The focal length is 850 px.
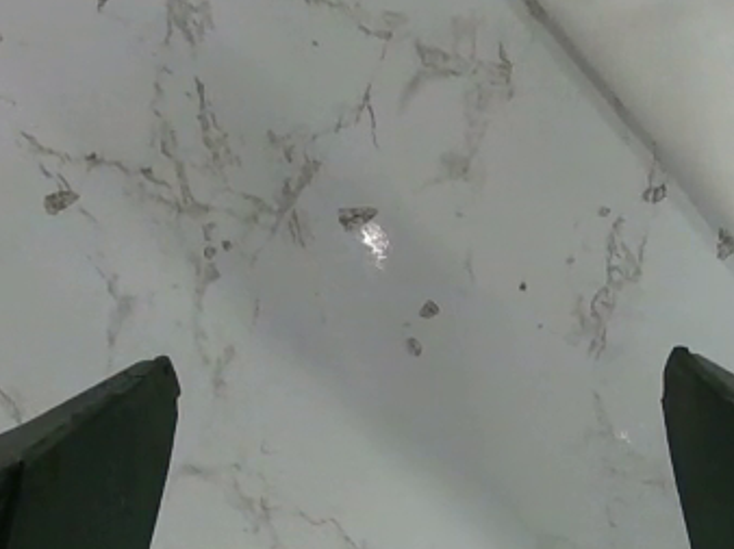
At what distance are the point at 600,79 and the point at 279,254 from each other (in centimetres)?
10.2

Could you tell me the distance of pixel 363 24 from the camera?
0.752 feet

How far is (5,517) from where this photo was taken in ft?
0.303

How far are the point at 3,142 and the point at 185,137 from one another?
0.174 ft

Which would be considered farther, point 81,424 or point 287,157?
point 287,157

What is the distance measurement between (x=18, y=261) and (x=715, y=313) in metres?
0.202

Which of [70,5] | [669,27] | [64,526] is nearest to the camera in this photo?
[64,526]

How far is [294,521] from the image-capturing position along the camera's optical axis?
10.35 inches

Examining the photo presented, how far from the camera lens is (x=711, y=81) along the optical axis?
0.718 ft

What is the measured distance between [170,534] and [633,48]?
0.198 metres

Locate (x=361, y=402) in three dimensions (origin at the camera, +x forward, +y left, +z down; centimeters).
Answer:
(25.2, 0.1, 3.8)

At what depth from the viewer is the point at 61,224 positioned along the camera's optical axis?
251mm

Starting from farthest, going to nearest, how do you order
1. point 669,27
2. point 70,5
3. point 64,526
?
point 70,5
point 669,27
point 64,526

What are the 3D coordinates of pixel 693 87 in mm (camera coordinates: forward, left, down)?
(220, -87, -50)

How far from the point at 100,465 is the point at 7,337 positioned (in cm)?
15.9

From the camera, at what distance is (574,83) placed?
22.6 centimetres

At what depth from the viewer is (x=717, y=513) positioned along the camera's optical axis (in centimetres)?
11.8

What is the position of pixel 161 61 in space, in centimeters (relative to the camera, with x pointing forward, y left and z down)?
(23.8, 5.6, -5.9)

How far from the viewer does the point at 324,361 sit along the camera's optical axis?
0.822 ft

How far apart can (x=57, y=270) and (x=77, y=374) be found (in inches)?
1.26

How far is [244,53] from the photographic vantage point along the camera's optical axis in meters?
0.235

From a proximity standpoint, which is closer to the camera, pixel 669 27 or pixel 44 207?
pixel 669 27
